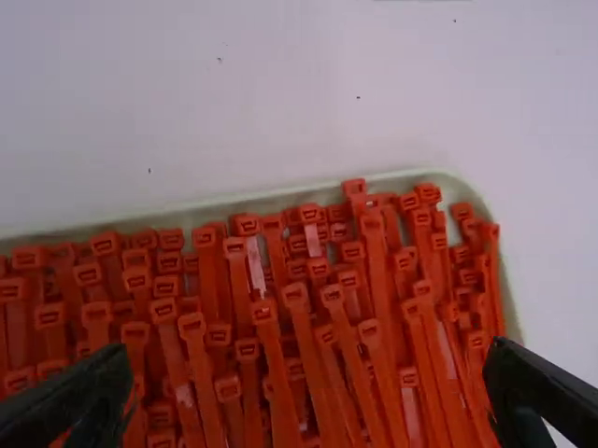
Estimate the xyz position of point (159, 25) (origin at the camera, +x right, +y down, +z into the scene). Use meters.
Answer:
(-0.069, -0.094, 0.168)

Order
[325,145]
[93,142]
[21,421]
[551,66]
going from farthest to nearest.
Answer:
[551,66]
[325,145]
[93,142]
[21,421]

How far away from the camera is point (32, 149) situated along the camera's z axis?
14.6 centimetres

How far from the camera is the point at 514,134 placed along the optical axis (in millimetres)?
212

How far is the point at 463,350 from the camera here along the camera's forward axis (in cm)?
16.7

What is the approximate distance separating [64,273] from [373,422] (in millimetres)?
132

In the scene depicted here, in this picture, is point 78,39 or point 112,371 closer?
point 112,371

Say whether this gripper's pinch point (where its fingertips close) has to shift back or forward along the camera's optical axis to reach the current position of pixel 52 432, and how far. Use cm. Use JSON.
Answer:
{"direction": "back", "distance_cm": 2.8}

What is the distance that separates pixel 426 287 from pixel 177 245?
0.11m

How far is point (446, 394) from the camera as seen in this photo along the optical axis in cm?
16.0

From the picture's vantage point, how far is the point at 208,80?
0.558 feet

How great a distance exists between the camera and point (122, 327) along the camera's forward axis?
0.426 ft

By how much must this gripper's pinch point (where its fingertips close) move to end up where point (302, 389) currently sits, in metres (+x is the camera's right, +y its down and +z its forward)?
(-0.002, 0.029, 0.047)

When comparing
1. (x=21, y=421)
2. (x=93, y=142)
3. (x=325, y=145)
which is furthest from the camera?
(x=325, y=145)

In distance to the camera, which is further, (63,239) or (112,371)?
(63,239)

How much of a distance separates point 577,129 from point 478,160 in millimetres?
81

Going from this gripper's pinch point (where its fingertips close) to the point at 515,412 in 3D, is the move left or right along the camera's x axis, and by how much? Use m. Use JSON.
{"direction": "right", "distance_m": 0.047}

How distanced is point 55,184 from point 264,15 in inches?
4.97

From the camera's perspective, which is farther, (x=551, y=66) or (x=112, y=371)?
(x=551, y=66)

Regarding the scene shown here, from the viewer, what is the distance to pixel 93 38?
159 mm

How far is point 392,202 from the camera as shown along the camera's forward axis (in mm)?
173

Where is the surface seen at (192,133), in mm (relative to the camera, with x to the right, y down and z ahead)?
(-52, -43, 164)

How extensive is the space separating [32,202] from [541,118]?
0.27 meters

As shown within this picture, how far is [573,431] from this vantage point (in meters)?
0.07

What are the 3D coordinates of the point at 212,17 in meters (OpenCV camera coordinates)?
(-0.046, -0.102, 0.176)

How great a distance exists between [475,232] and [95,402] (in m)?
0.17

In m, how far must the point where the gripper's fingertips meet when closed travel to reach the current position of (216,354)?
0.06
